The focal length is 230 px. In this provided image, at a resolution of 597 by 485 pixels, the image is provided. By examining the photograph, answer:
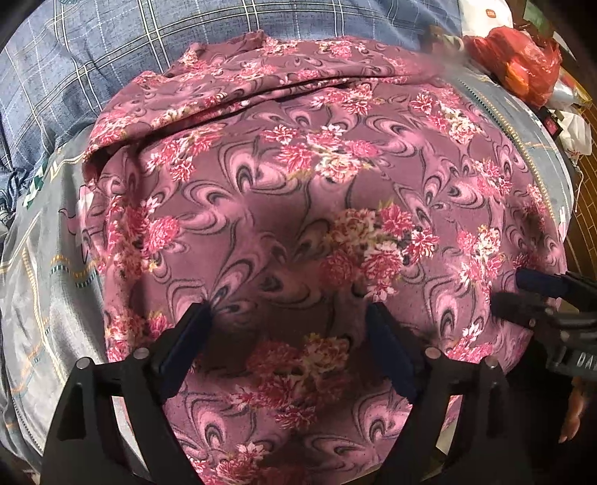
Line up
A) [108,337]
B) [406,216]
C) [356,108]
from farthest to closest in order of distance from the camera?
1. [356,108]
2. [406,216]
3. [108,337]

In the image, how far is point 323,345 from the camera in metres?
0.111

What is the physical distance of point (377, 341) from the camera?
9.3 centimetres

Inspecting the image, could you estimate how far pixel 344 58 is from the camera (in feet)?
0.617

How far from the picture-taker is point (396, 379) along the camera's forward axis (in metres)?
0.071

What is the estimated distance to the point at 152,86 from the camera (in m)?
0.181

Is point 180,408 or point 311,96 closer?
point 180,408

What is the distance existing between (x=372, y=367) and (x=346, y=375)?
1.5 cm

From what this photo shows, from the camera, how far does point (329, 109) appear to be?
6.72 inches

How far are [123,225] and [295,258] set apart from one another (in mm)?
112

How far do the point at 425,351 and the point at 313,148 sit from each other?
140mm

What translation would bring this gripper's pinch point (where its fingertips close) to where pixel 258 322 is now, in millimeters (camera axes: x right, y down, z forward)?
(-15, 6, -16)

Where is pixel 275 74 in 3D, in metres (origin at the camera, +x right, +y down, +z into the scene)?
(-0.011, -0.151, 0.163)

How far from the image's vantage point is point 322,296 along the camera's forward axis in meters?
0.119

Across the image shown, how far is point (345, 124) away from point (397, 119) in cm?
5.0

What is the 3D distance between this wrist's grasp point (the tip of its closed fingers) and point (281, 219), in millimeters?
50

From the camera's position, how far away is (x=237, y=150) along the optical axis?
0.149 m

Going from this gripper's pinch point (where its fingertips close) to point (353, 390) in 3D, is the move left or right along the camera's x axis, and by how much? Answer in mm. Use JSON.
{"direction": "right", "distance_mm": 35}

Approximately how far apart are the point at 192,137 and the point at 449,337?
0.222m

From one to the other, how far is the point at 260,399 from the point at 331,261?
0.086 metres

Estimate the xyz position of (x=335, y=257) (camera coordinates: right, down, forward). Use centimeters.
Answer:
(2.6, 0.7, 12.5)

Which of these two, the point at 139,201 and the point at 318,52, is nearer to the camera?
the point at 139,201

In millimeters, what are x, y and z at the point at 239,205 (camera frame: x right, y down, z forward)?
(-30, -24, 137)

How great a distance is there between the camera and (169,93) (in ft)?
0.553

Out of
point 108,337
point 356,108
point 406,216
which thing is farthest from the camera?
point 356,108

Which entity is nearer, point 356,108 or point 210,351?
point 210,351

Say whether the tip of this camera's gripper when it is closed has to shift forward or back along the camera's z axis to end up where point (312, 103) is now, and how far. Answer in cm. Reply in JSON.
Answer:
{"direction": "forward", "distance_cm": 4.2}
